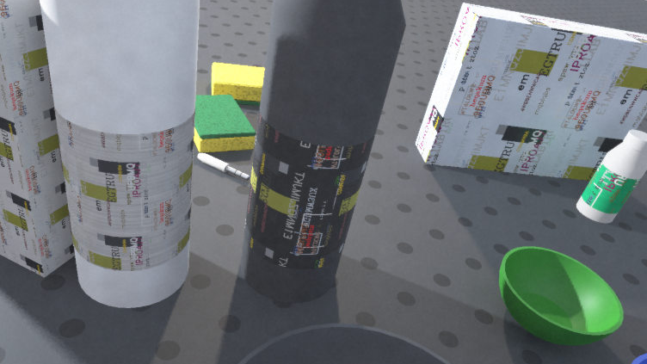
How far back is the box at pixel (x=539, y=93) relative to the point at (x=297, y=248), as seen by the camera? About 0.242 meters
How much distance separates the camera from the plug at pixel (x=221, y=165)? About 0.549 meters
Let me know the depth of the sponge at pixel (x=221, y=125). About 0.591 meters
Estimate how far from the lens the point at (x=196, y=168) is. About 0.550 meters
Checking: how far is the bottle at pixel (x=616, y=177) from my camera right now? About 0.588 meters
